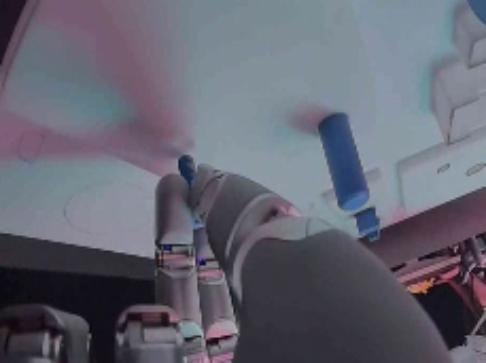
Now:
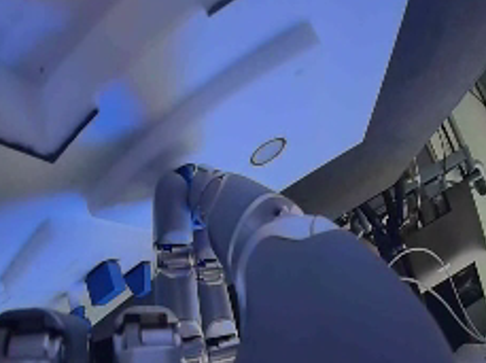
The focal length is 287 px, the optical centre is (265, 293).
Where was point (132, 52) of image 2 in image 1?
[482, 120]
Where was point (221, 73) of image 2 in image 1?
[482, 128]
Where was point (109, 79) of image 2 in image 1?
[473, 125]
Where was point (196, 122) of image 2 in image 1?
[465, 146]
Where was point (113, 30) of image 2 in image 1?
[484, 113]
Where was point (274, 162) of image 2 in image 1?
[470, 176]
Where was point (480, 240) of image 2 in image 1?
out of view
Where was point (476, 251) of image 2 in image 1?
out of view
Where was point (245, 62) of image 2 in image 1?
out of view
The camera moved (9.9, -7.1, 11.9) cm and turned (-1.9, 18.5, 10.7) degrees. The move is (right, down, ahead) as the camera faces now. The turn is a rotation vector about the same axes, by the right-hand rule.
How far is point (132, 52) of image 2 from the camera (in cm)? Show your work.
In image 1: (482, 120)
Lens distortion: too large to triangulate
Depth ~ 5.2 cm
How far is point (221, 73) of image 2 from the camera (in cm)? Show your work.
In image 1: (482, 128)
Lens distortion: too large to triangulate
Depth ~ 8.9 cm
